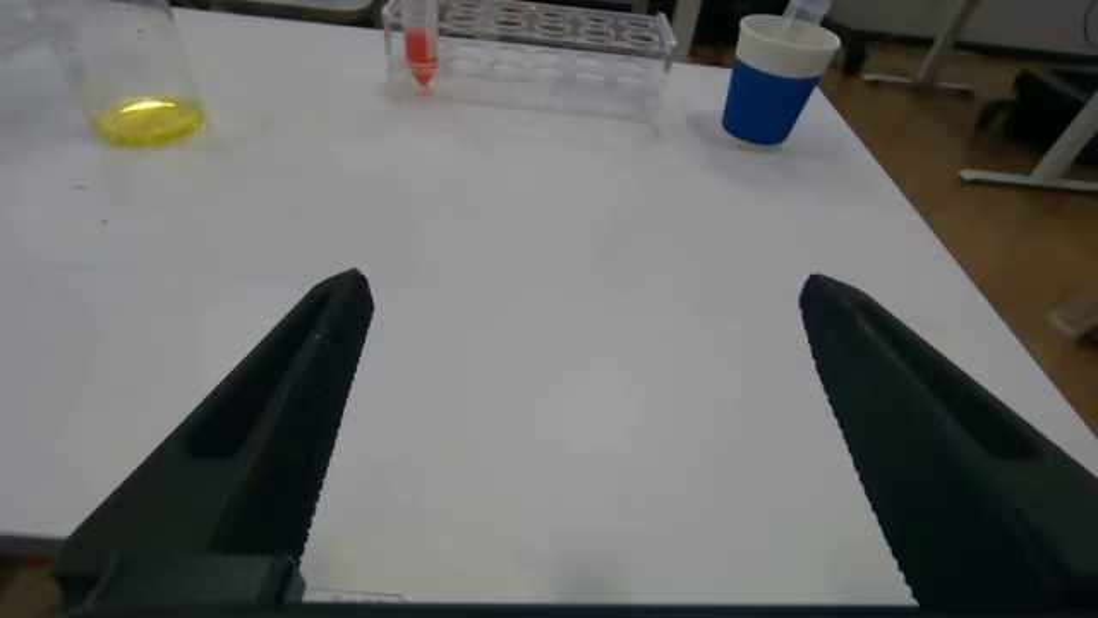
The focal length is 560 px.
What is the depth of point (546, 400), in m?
0.273
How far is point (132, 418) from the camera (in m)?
0.244
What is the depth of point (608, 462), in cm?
25.2
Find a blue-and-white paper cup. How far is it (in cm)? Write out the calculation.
Position in the image: (779, 67)
Endpoints: (763, 144), (788, 41)
Apparent size = √((788 − 763)² + (144 − 41)²) = 106 px
Real size ≈ 8.5 cm
Depth = focal length × real size / apparent size = 560 × 8.5 / 106 = 44.9 cm
